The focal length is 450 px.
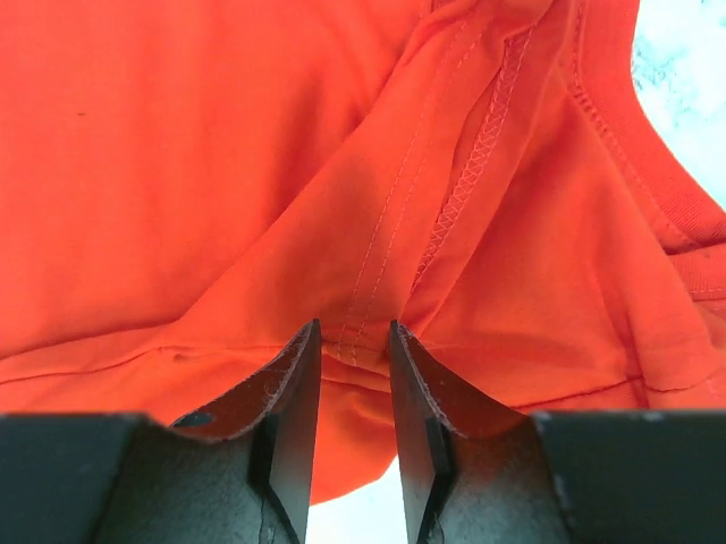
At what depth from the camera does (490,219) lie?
6.25 inches

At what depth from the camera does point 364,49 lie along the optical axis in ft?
0.543

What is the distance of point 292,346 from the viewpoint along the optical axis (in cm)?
12.1

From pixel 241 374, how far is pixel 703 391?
0.508 feet

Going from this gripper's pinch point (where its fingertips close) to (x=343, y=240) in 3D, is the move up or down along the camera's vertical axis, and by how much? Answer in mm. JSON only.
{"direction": "up", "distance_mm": 31}

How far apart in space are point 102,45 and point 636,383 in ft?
0.752

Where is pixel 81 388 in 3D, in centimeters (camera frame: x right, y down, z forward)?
(-10.3, 4.3, 16.2)

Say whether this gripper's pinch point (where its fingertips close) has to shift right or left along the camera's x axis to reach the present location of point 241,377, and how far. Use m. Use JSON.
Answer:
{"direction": "left", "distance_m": 0.042}

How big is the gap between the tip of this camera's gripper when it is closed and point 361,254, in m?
0.027

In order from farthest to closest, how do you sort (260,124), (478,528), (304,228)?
(260,124) → (304,228) → (478,528)

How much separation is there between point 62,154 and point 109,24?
0.169ft

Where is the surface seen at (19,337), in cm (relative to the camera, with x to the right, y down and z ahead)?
(-13.3, 2.5, 17.1)

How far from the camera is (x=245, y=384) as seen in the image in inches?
3.68

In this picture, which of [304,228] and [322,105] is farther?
[322,105]

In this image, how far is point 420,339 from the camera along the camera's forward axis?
6.31 inches

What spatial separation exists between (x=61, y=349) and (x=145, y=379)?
3.7 cm

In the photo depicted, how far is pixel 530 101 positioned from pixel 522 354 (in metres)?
0.088

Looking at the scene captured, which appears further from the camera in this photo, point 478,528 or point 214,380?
point 214,380

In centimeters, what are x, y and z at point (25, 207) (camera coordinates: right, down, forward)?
(-12.8, -2.5, 16.7)

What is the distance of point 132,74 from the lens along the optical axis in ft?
0.539

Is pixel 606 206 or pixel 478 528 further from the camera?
pixel 606 206

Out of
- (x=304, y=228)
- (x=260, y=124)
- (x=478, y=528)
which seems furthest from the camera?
(x=260, y=124)

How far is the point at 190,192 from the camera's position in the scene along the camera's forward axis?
168mm

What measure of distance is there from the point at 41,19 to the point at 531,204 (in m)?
0.192

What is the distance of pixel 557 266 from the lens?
154 mm

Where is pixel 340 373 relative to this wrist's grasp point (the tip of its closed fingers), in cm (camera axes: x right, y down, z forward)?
(-0.5, 1.6, 1.2)

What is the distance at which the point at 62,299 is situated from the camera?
17.0 centimetres
